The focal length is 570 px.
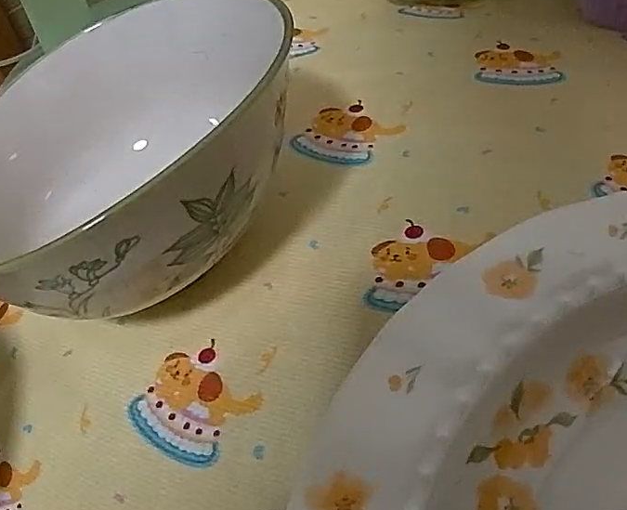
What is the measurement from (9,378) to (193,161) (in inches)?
4.99

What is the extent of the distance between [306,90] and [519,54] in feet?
0.31

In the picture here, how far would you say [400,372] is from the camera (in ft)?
0.37

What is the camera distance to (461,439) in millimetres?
104

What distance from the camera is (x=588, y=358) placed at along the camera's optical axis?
116mm

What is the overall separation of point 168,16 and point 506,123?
0.427 feet

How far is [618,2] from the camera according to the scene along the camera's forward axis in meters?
0.23

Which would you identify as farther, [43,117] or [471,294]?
[43,117]

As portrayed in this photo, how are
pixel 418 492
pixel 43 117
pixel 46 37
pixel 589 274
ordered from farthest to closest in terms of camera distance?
pixel 46 37 > pixel 43 117 > pixel 589 274 > pixel 418 492

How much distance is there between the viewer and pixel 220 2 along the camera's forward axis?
7.02 inches

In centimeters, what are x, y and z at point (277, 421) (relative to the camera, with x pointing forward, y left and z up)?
(14.9, 1.1, -4.4)

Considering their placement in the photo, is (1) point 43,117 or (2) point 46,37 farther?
(2) point 46,37

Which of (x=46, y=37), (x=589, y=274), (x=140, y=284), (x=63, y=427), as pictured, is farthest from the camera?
(x=46, y=37)

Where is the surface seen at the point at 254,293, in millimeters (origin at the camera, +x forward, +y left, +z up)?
(180, 18, -12)

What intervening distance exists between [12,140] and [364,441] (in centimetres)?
16.4

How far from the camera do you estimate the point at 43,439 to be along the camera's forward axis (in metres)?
0.17

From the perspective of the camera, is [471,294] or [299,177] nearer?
[471,294]

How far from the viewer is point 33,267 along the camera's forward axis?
118 millimetres

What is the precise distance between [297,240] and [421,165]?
1.99 inches

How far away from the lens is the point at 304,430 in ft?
0.48

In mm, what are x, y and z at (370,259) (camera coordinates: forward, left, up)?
(176, -17, -1)

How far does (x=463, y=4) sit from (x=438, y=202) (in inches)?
5.95

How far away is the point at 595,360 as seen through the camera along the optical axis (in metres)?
0.12
